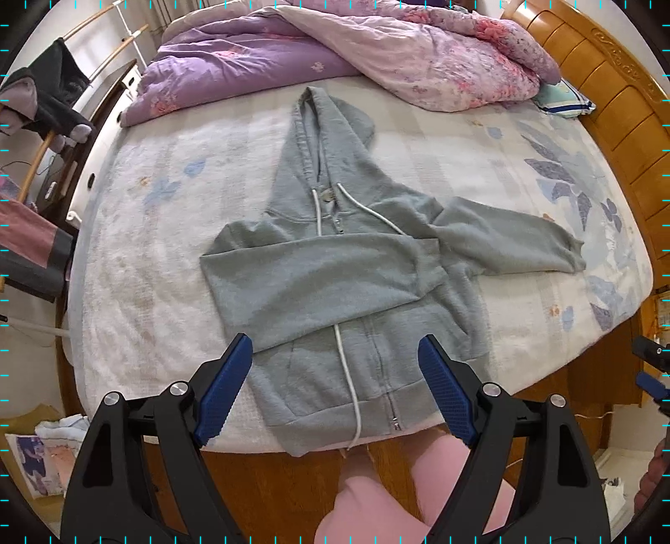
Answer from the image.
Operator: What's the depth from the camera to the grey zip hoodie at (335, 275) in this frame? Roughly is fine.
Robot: 433 mm
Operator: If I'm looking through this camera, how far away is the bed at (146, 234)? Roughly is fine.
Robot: 463 mm
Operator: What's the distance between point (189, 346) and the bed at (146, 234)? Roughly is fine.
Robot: 281 mm
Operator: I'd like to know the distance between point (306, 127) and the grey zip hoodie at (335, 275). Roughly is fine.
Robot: 367 mm
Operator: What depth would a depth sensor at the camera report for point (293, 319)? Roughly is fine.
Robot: 408 mm
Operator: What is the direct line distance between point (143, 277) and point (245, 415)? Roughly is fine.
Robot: 348 mm
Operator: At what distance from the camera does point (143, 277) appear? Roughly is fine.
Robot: 433 mm
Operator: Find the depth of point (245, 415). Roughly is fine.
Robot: 365 mm
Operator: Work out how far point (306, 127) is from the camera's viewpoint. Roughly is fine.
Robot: 536 mm
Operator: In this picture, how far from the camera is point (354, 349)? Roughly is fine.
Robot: 397 mm
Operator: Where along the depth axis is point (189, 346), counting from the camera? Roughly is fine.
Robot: 398 mm
